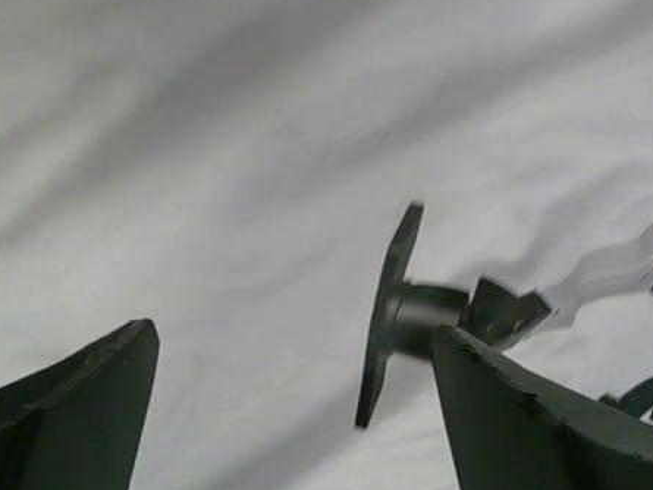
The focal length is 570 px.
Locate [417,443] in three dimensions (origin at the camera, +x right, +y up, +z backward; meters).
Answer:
(0.052, -0.115, -0.329)

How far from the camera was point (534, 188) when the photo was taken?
0.266 m

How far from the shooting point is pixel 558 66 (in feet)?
0.788

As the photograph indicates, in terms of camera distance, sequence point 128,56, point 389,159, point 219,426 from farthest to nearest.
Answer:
1. point 219,426
2. point 389,159
3. point 128,56

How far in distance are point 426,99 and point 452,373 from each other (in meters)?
0.129

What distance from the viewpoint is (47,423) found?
8.3 centimetres

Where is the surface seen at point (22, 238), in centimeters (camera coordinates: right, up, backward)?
(-10.9, 0.2, -20.0)

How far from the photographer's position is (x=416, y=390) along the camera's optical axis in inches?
12.05

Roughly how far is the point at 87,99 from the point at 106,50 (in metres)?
0.017

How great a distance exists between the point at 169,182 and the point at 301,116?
0.054 meters

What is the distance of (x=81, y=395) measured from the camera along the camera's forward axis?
0.097 metres

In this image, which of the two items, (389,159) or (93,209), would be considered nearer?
(93,209)

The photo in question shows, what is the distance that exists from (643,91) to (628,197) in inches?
2.10

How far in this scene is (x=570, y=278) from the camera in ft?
0.994

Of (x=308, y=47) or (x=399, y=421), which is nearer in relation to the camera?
(x=308, y=47)

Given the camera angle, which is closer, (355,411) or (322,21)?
(322,21)

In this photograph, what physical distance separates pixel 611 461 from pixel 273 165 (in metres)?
0.170

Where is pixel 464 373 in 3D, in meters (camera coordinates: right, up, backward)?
(0.030, -0.028, -0.125)

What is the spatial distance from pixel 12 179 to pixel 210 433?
15.0cm

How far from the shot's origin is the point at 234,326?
0.248 metres

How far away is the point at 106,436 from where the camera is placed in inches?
4.27

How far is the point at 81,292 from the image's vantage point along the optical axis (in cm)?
21.7

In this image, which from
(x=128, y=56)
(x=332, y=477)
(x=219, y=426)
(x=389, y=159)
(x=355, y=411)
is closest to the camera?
(x=128, y=56)
